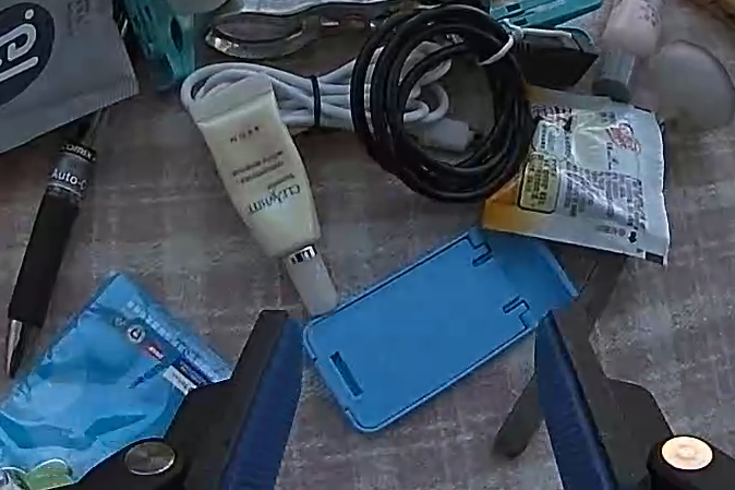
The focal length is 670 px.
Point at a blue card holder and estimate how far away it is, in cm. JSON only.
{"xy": [398, 344], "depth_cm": 17.5}
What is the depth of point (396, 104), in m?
0.180
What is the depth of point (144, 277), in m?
0.171
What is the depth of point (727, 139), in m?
0.236
